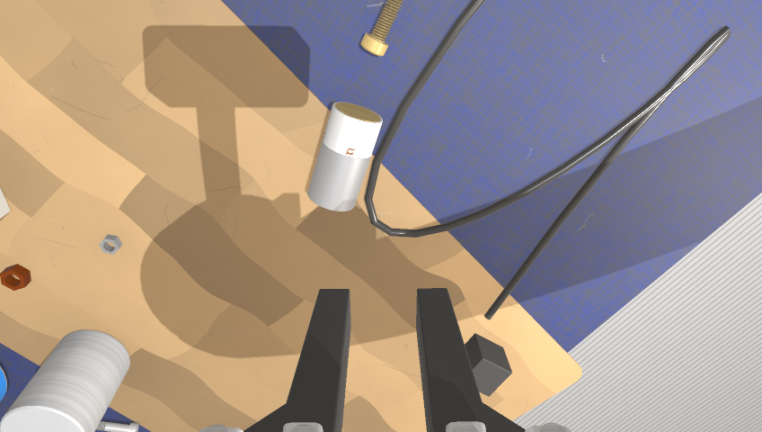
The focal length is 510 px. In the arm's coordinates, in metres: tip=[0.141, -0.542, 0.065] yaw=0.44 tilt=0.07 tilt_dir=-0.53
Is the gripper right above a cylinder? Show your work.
Cylinder: pixel (71, 386)
Going straight down, the gripper lands at: (371, 144)
Error right in the image ≈ -0.169 m
Error up in the image ≈ -0.129 m
Image right, in the arm's axes = (cos(yaw), sin(yaw)) = (cos(0.44), sin(0.44)) = (0.905, 0.426)
Image up, in the arm's axes = (-sin(yaw), cos(yaw)) = (-0.426, 0.905)
Move = error right × image right + error up × image up = -0.169 × (0.905, 0.426) + (-0.129) × (-0.426, 0.905) = (-0.098, -0.189) m
Goal = tip + move = (0.141, -0.542) + (-0.098, -0.189) = (0.043, -0.731) m
Distance to move = √((-0.098)² + (-0.189)²) = 0.213 m
Lined up (within 0.02 m)? 0.213 ≥ 0.02, so no
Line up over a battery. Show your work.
Battery: pixel (344, 156)
Going straight down, the gripper lands at: (371, 144)
Error right in the image ≈ -0.013 m
Error up in the image ≈ -0.004 m
Image right, in the arm's axes = (cos(yaw), sin(yaw)) = (cos(0.44), sin(0.44)) = (0.905, 0.426)
Image up, in the arm's axes = (-sin(yaw), cos(yaw)) = (-0.426, 0.905)
Move = error right × image right + error up × image up = -0.013 × (0.905, 0.426) + (-0.004) × (-0.426, 0.905) = (-0.010, -0.009) m
Goal = tip + move = (0.141, -0.542) + (-0.010, -0.009) = (0.131, -0.551) m
Distance to move = √((-0.010)² + (-0.009)²) = 0.013 m
Lined up to begin with (within 0.02 m)? 0.013 < 0.02, so yes
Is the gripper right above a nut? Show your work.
Nut: pixel (108, 247)
Going straight down, the gripper lands at: (371, 144)
Error right in the image ≈ -0.151 m
Error up in the image ≈ -0.066 m
Image right, in the arm's axes = (cos(yaw), sin(yaw)) = (cos(0.44), sin(0.44)) = (0.905, 0.426)
Image up, in the arm's axes = (-sin(yaw), cos(yaw)) = (-0.426, 0.905)
Move = error right × image right + error up × image up = -0.151 × (0.905, 0.426) + (-0.066) × (-0.426, 0.905) = (-0.109, -0.124) m
Goal = tip + move = (0.141, -0.542) + (-0.109, -0.124) = (0.032, -0.666) m
Distance to move = √((-0.109)² + (-0.124)²) = 0.165 m
Lined up (within 0.02 m)? 0.165 ≥ 0.02, so no
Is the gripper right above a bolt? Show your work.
Bolt: pixel (382, 29)
Going straight down, the gripper lands at: (371, 144)
Error right in the image ≈ 0.007 m
Error up in the image ≈ 0.052 m
Image right, in the arm's axes = (cos(yaw), sin(yaw)) = (cos(0.44), sin(0.44)) = (0.905, 0.426)
Image up, in the arm's axes = (-sin(yaw), cos(yaw)) = (-0.426, 0.905)
Move = error right × image right + error up × image up = 0.007 × (0.905, 0.426) + 0.052 × (-0.426, 0.905) = (-0.016, 0.050) m
Goal = tip + move = (0.141, -0.542) + (-0.016, 0.050) = (0.125, -0.492) m
Distance to move = √((-0.016)² + 0.050²) = 0.052 m
Lined up (within 0.02 m)? 0.052 ≥ 0.02, so no
